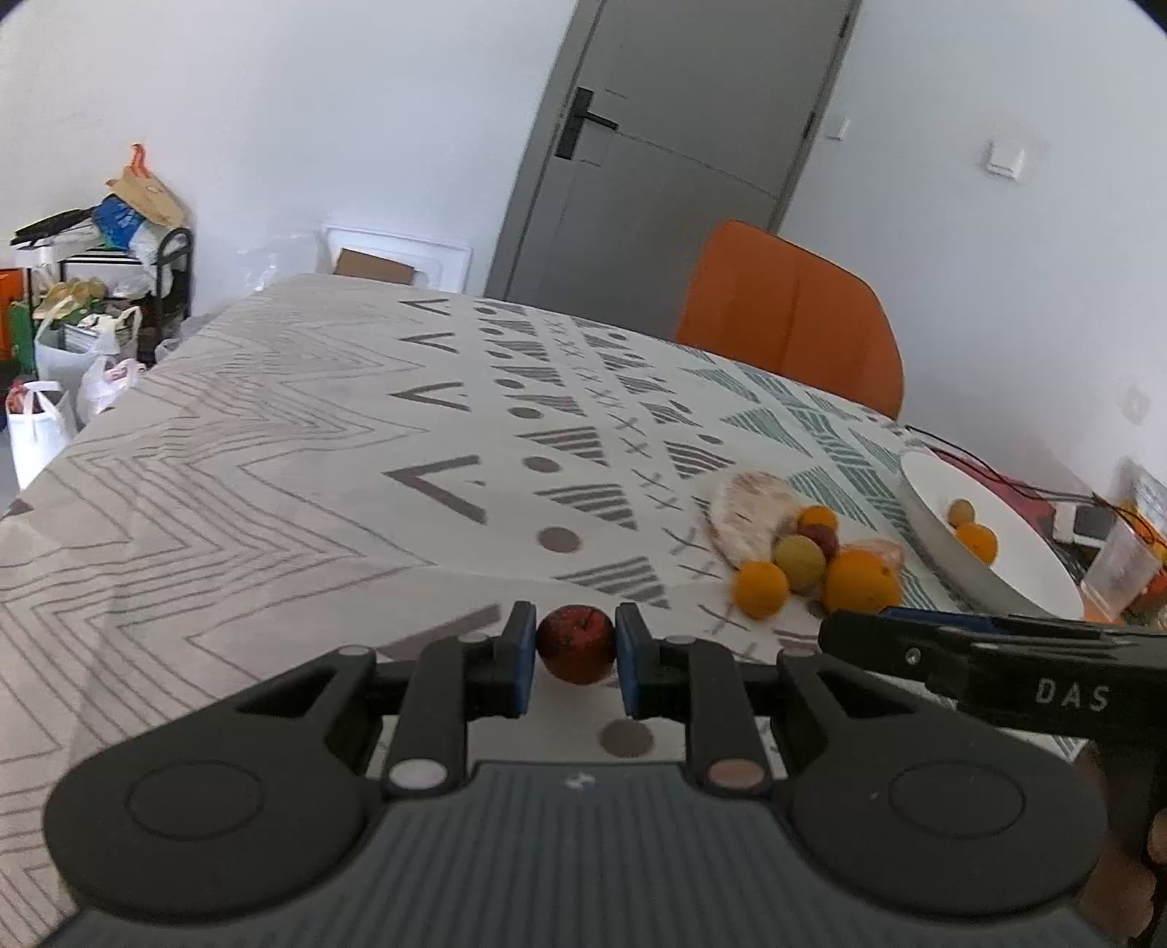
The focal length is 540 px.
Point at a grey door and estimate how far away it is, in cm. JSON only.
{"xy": [658, 168], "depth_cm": 146.5}
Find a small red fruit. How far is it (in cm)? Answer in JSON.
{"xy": [575, 644], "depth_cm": 12.8}
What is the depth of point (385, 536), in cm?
19.3
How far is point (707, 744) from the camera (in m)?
0.066
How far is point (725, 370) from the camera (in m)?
0.516
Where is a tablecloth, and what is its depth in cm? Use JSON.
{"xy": [307, 465], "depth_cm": 20.9}
